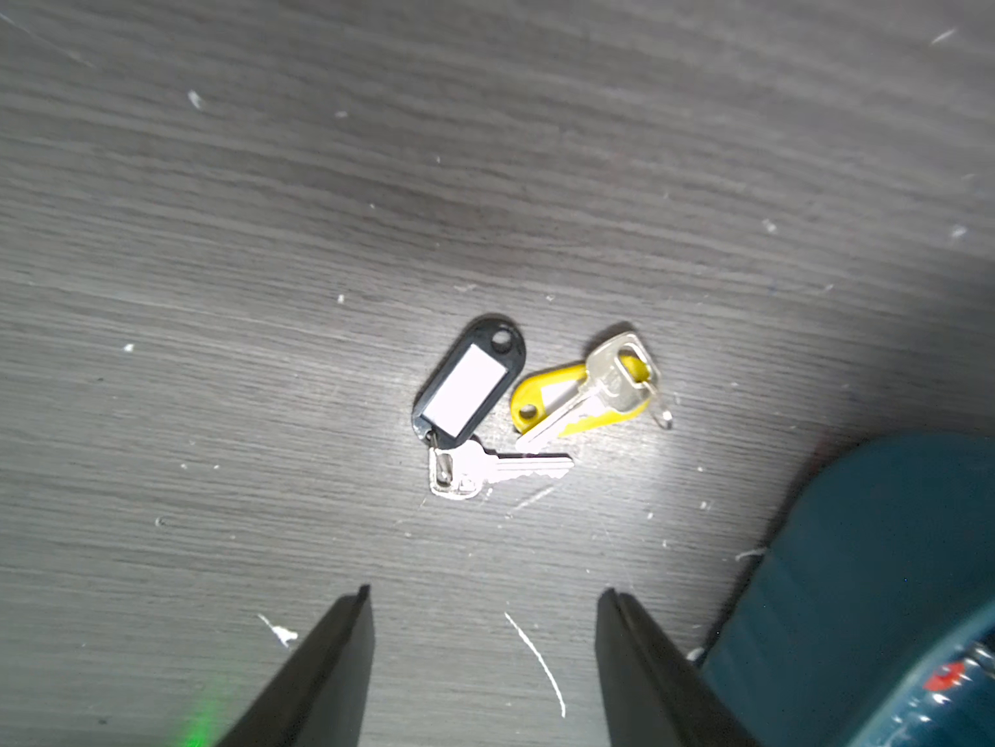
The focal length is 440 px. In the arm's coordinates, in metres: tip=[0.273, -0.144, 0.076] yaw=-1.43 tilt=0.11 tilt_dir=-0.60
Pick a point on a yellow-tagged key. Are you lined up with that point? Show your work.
Yellow-tagged key: pixel (578, 399)
Spot straight below the gripper: (459, 454)
Error right in the picture ~ 0.040 m
Error up in the picture ~ 0.021 m
Picture right, in the arm's axes = (cos(yaw), sin(yaw)) = (cos(-1.43), sin(-1.43)) = (0.140, -0.990)
Picture up, in the arm's axes = (-sin(yaw), cos(yaw)) = (0.990, 0.140)
Move = error right * picture right + error up * picture up = 0.040 * (0.140, -0.990) + 0.021 * (0.990, 0.140) = (0.026, -0.037) m
New position = tip + move = (0.273, -0.144) + (0.026, -0.037) = (0.299, -0.181) m
Distance to move = sqrt(0.026**2 + (-0.037)**2) = 0.045 m
Lined up (within 0.02 m)? 0.045 >= 0.02, so no
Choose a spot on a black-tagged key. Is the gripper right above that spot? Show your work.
Black-tagged key: pixel (470, 391)
Spot straight below the gripper: (459, 454)
Error right in the picture ~ 0.004 m
Error up in the picture ~ 0.024 m
Picture right, in the arm's axes = (cos(yaw), sin(yaw)) = (cos(-1.43), sin(-1.43)) = (0.140, -0.990)
Picture up, in the arm's axes = (-sin(yaw), cos(yaw)) = (0.990, 0.140)
Move = error right * picture right + error up * picture up = 0.004 * (0.140, -0.990) + 0.024 * (0.990, 0.140) = (0.024, -0.001) m
New position = tip + move = (0.273, -0.144) + (0.024, -0.001) = (0.297, -0.145) m
Distance to move = sqrt(0.024**2 + (-0.001)**2) = 0.024 m
Lined up (within 0.02 m)? 0.024 >= 0.02, so no
